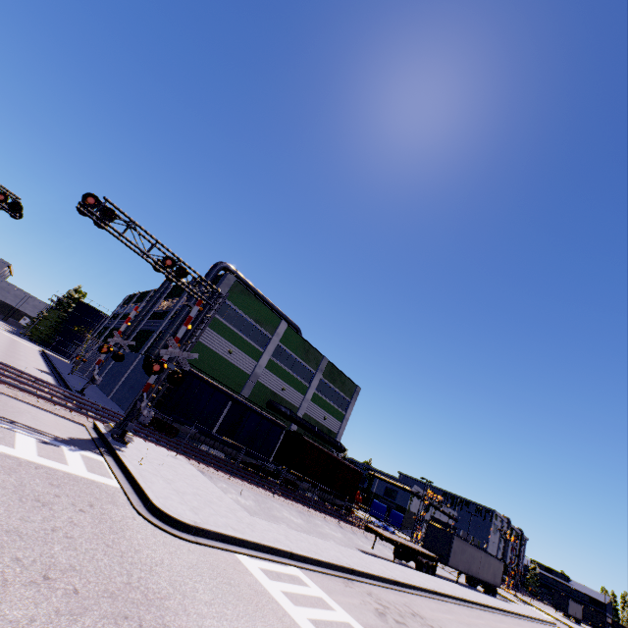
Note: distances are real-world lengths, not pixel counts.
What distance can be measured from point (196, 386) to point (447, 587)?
22895 millimetres

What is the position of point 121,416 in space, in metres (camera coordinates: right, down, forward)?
(-13.83, 7.35, 22.52)

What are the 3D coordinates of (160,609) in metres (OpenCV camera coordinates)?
(-2.51, 4.83, 5.12)

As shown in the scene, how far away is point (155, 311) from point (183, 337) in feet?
85.6

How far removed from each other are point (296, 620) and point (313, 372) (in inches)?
1235

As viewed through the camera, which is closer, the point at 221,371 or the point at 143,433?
the point at 143,433

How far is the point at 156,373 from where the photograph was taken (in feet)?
50.0

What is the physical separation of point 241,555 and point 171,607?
174 inches

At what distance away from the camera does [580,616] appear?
70.2 metres

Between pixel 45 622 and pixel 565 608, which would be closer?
pixel 45 622

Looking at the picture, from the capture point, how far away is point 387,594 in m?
13.2

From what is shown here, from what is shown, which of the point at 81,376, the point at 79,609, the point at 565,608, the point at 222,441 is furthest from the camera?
the point at 565,608

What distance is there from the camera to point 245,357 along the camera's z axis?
105 ft

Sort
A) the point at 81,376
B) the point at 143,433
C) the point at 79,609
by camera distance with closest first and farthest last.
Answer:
the point at 79,609 < the point at 143,433 < the point at 81,376

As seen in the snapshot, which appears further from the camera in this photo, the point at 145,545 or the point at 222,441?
the point at 222,441

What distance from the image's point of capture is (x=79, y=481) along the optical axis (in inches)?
335

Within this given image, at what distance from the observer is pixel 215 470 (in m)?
20.6

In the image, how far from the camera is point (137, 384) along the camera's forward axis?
92.7ft

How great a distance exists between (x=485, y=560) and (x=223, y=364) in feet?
116

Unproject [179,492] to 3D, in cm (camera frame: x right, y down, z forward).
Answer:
(-481, 635, 1120)

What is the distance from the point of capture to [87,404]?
19.3 m

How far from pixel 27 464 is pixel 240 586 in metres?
6.08

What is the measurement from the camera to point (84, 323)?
7119cm
